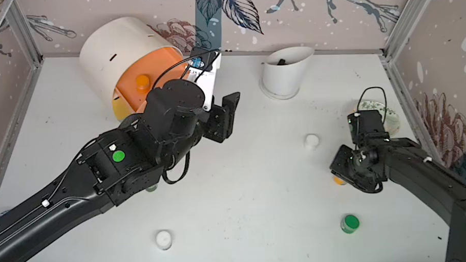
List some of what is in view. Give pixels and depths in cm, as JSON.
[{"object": "green paint can", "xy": [350, 223], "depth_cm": 84.2}, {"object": "white ceramic utensil cup", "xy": [282, 70], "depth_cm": 105.4}]
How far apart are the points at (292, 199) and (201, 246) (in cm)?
25.2
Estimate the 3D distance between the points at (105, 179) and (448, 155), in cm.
97.3
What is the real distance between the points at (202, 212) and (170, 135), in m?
0.473
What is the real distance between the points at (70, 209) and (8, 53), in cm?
83.8
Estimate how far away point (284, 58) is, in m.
1.105
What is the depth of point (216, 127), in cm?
57.5
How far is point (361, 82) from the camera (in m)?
1.162
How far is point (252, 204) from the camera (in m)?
0.910
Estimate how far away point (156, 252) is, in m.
0.830
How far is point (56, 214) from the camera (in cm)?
42.4
